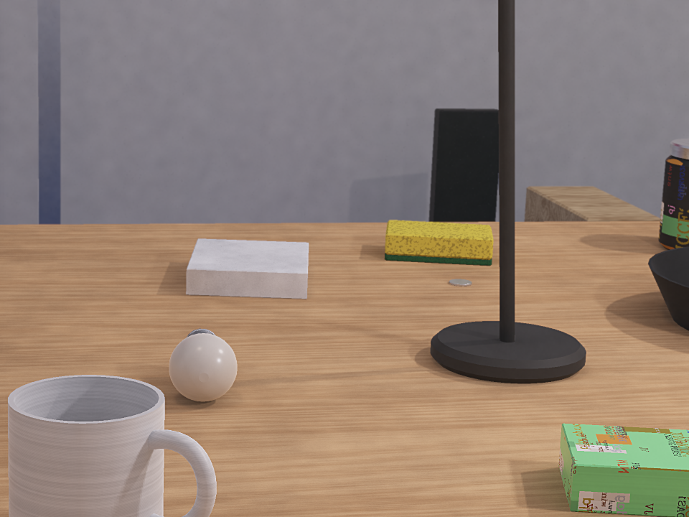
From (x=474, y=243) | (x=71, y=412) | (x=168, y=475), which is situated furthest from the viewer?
(x=474, y=243)

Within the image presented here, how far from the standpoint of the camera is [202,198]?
473.6 cm

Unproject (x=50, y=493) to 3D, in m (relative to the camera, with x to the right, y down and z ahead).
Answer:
(-0.147, 0.118, 0.759)

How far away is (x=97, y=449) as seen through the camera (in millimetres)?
754

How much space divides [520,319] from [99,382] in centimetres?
55.0

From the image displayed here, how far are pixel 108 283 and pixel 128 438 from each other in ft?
2.006

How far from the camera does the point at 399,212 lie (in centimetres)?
466.7

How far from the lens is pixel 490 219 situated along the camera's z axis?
4.102m

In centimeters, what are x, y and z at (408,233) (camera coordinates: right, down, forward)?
(6.3, -2.4, 149.1)

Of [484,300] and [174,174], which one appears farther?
[174,174]

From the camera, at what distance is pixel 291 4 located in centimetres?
457.1

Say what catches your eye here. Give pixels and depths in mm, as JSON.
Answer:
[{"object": "box", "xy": [248, 269], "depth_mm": 1331}, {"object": "sponge", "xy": [438, 243], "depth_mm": 1489}]

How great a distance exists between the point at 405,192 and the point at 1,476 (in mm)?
3790

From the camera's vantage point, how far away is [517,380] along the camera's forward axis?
111.3 cm

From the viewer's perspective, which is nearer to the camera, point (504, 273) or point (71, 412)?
point (71, 412)

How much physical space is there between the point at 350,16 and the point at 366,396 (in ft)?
11.749

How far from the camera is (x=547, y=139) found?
14.967 ft

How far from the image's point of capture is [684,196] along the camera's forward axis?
1.567 metres
